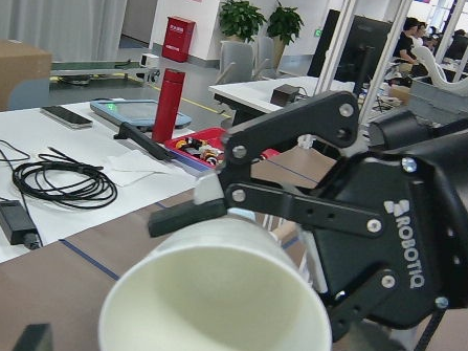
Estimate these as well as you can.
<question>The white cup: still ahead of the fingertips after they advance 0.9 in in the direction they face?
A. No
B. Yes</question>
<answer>B</answer>
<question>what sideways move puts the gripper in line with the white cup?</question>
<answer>0.3 in right</answer>
